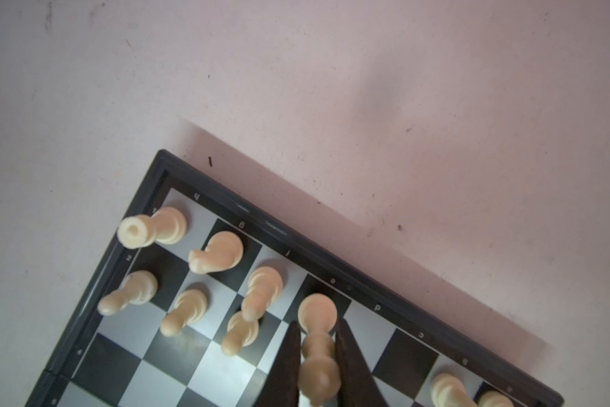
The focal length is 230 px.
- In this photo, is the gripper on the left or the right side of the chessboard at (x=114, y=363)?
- right
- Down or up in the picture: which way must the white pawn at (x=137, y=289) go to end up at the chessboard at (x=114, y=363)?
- down
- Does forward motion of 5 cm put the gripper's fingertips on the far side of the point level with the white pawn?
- yes
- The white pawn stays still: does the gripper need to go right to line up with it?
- no
